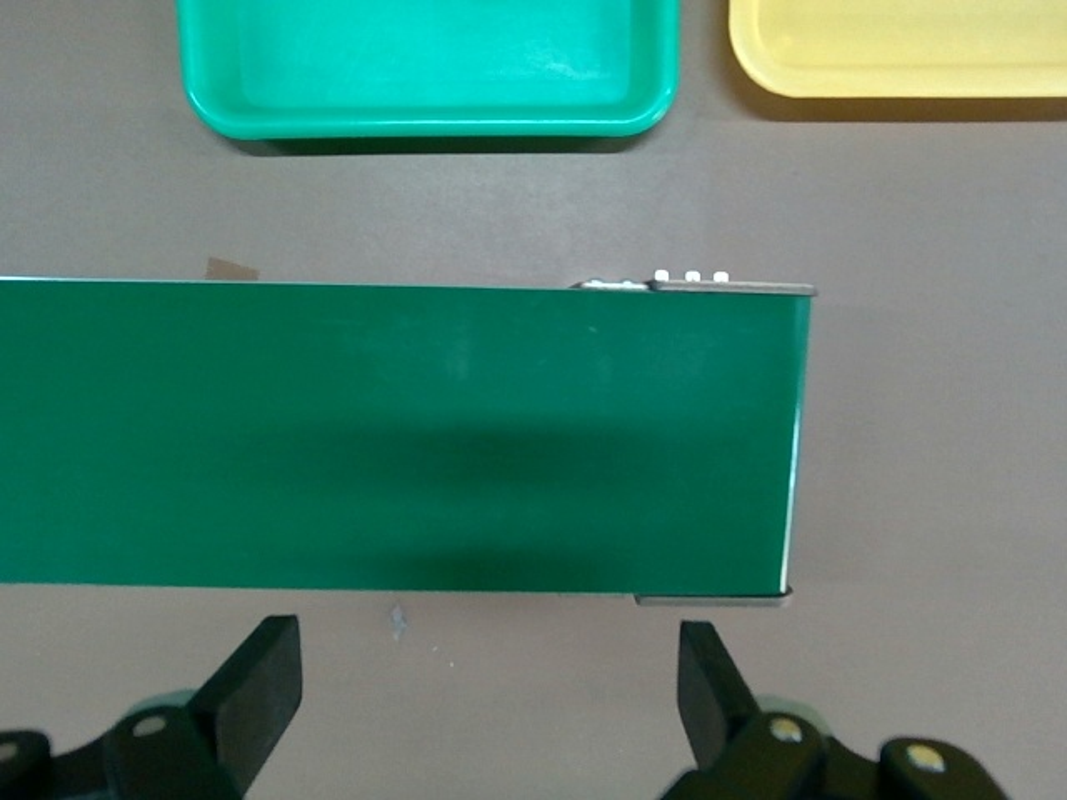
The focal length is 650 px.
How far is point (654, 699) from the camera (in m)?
0.405
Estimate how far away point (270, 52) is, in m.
0.346
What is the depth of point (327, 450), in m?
0.307
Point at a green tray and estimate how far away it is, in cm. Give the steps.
Location: (425, 69)
Edge pixels: (180, 69), (679, 69)
Size in the image = 679 − 180 = 499 px
Physical size ≈ 25.4 cm
Depth = focal length × physical size / size in the image = 650 × 25.4 / 499 = 33.1 cm
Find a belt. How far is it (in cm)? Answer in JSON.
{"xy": [399, 434], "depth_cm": 30.6}
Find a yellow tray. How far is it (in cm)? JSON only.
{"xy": [902, 40], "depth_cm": 34.8}
